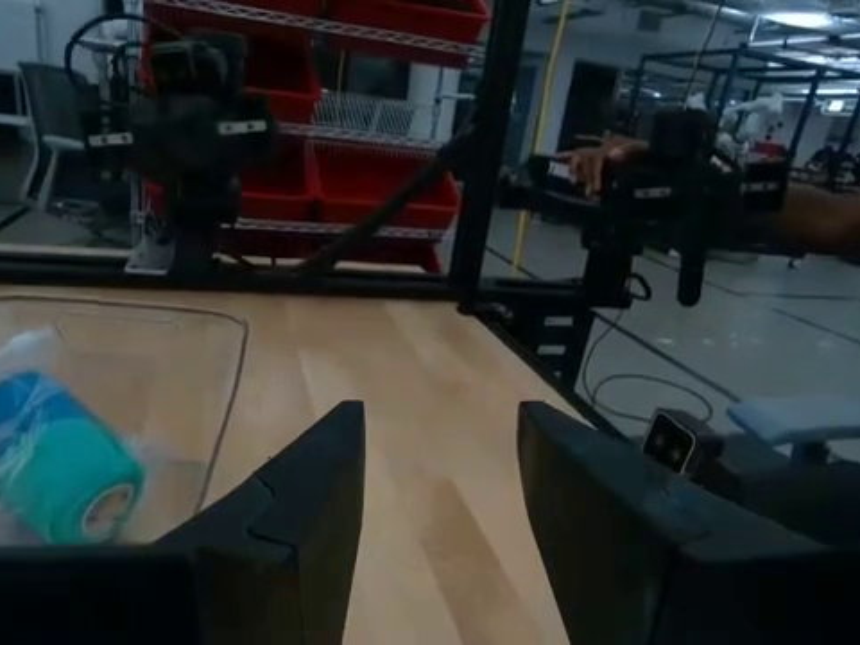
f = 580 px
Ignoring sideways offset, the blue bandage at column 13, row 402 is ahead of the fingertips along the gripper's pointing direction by 19.0 centimetres.
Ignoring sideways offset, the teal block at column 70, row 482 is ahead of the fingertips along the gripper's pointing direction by 15.3 centimetres.
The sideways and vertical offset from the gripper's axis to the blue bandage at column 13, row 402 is 22.0 centimetres to the left and 9.3 centimetres down.
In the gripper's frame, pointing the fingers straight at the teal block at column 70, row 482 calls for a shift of 17.4 centimetres to the left and 12.0 centimetres down.
